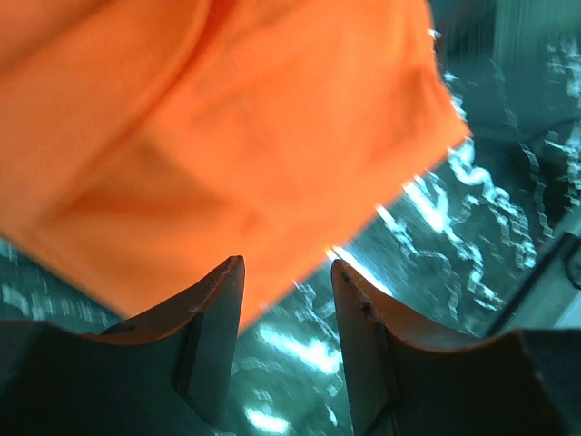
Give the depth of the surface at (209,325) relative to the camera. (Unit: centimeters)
roughly 9.4 centimeters

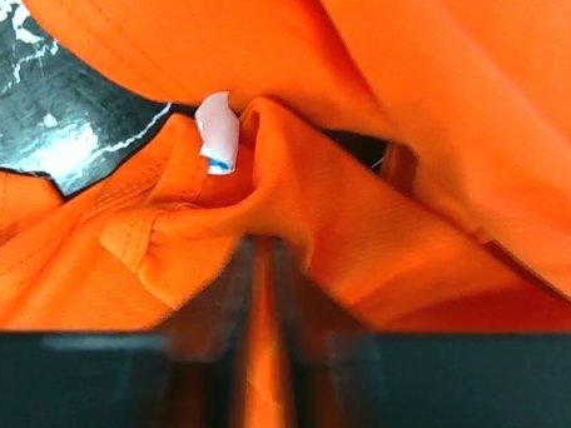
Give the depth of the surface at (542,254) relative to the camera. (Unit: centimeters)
roughly 13.6 centimeters

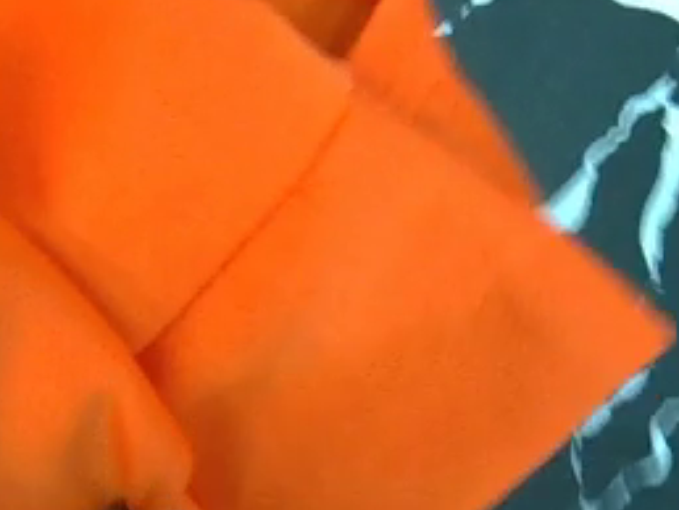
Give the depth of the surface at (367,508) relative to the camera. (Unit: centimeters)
roughly 15.7 centimeters

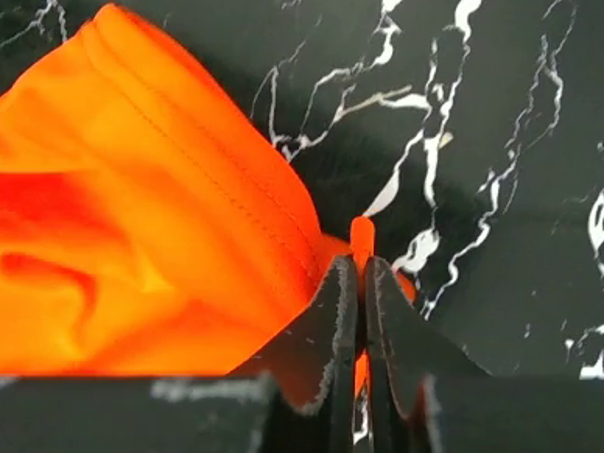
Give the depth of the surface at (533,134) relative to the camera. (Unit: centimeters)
roughly 26.6 centimeters

